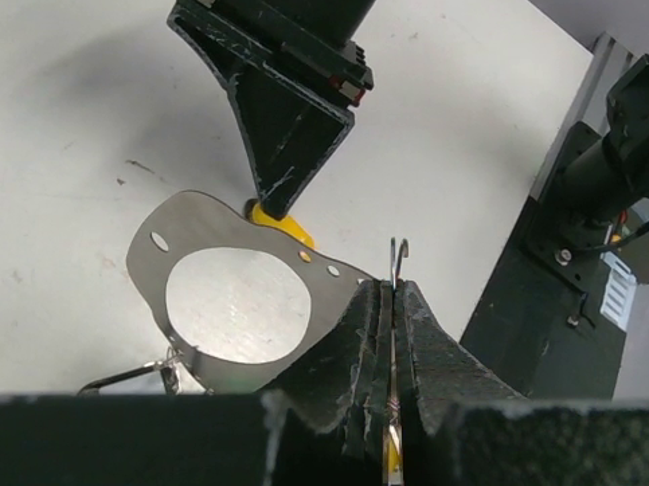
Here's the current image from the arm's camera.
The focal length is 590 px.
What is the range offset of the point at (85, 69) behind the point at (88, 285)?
5.9 cm
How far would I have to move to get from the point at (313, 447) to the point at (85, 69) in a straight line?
39.9 cm
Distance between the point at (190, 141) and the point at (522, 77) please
34.8 cm
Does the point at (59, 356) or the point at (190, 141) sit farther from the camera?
the point at (190, 141)
